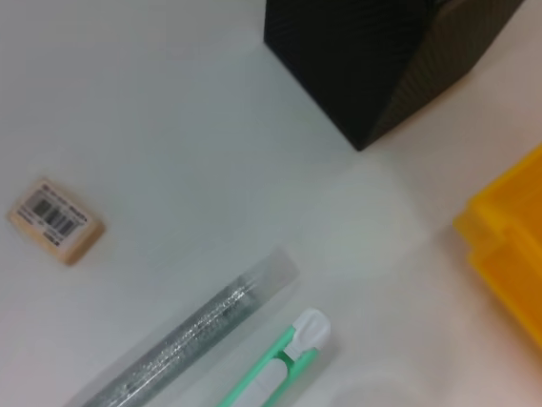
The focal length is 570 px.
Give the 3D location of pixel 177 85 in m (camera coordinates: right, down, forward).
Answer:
(-0.042, -0.054, 0.263)

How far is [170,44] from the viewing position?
0.269 meters

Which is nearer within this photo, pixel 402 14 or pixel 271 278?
pixel 402 14

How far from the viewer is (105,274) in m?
0.238

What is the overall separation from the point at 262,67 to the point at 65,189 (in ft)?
0.338

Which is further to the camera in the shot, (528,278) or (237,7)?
(237,7)

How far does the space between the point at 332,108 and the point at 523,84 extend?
0.311ft

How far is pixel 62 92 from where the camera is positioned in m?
0.259

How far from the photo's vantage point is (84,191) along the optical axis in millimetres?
247

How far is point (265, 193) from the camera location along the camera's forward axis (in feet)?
0.824

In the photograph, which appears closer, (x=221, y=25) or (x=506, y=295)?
(x=506, y=295)

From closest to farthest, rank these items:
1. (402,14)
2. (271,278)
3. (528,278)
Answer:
(402,14) → (528,278) → (271,278)

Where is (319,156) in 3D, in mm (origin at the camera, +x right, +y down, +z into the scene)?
(22, -21, 257)

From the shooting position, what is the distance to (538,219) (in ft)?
0.810

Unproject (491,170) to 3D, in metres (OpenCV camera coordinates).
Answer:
(0.099, -0.015, 0.260)

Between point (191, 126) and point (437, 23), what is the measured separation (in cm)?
12.2

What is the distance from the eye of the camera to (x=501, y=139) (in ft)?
0.867

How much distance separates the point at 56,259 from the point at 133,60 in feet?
0.314

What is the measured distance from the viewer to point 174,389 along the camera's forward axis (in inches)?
8.92

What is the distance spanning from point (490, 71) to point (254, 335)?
164mm

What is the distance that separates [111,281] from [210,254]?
0.135 ft

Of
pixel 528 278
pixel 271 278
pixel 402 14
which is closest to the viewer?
pixel 402 14

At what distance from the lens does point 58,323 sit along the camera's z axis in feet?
0.759
